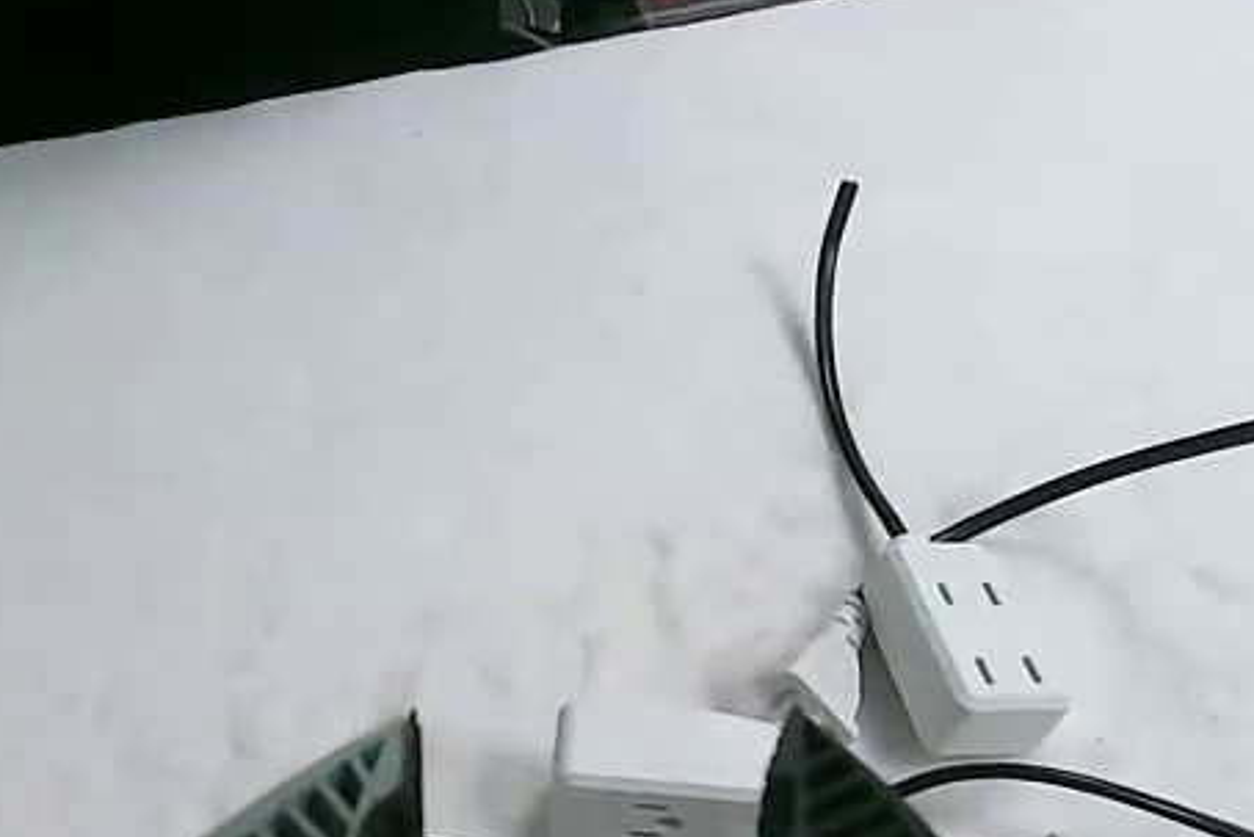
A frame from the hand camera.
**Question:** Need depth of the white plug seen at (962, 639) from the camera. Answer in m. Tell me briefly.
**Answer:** Roughly 0.284 m from the viewpoint.

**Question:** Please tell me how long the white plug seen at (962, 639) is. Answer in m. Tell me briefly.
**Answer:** I'd say 0.057 m.

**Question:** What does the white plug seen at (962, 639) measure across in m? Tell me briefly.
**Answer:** Around 0.034 m across.

